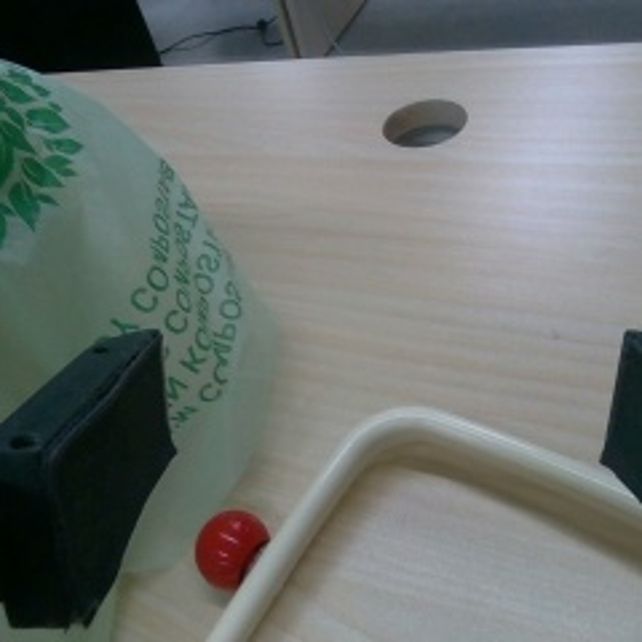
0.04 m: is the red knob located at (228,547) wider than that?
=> no
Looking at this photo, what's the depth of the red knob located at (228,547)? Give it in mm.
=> 184 mm
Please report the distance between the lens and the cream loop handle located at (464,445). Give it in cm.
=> 20.8 cm
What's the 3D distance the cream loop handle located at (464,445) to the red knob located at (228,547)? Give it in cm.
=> 8.8 cm
